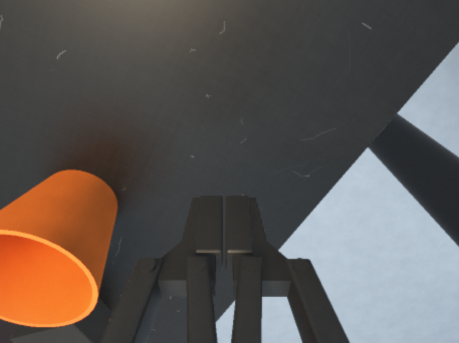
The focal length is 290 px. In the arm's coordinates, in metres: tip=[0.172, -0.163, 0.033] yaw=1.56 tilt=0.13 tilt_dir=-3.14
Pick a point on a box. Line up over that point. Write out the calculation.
Box: at (70, 332)
Going straight down, the gripper lands at: (224, 116)
Gap right in the image: about -0.137 m
Gap up in the image: about -0.191 m
Image right, in the arm's axes = (cos(yaw), sin(yaw)) = (cos(1.56), sin(1.56)) = (0.011, 1.000)
Image up, in the arm's axes = (-sin(yaw), cos(yaw)) = (-1.000, 0.011)
Move = gap right * image right + gap up * image up = -0.137 * (0.011, 1.000) + (-0.191) * (-1.000, 0.011) = (0.189, -0.139) m
Target = tip + move = (0.172, -0.163) + (0.189, -0.139) = (0.361, -0.302) m
Length of the move = sqrt(0.189^2 + (-0.139)^2) = 0.235 m
Lined up before the move (within 0.02 m)? 0.235 >= 0.02, so no
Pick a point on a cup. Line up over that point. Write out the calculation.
Cup: at (35, 267)
Going straight down, the gripper lands at: (224, 116)
Gap right in the image: about -0.137 m
Gap up in the image: about -0.100 m
Image right, in the arm's axes = (cos(yaw), sin(yaw)) = (cos(1.56), sin(1.56)) = (0.011, 1.000)
Image up, in the arm's axes = (-sin(yaw), cos(yaw)) = (-1.000, 0.011)
Move = gap right * image right + gap up * image up = -0.137 * (0.011, 1.000) + (-0.100) * (-1.000, 0.011) = (0.098, -0.138) m
Target = tip + move = (0.172, -0.163) + (0.098, -0.138) = (0.270, -0.301) m
Length of the move = sqrt(0.098^2 + (-0.138)^2) = 0.169 m
Lined up before the move (within 0.02 m)? 0.169 >= 0.02, so no
